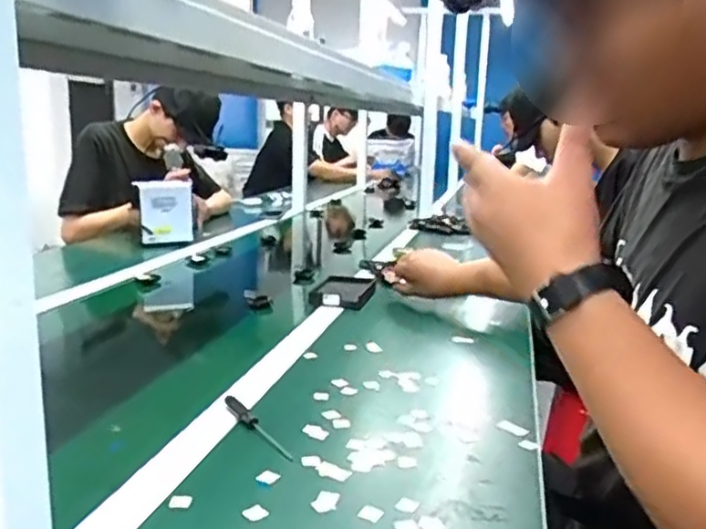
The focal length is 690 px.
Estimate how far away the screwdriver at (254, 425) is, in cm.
66.8
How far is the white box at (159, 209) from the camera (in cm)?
165.5
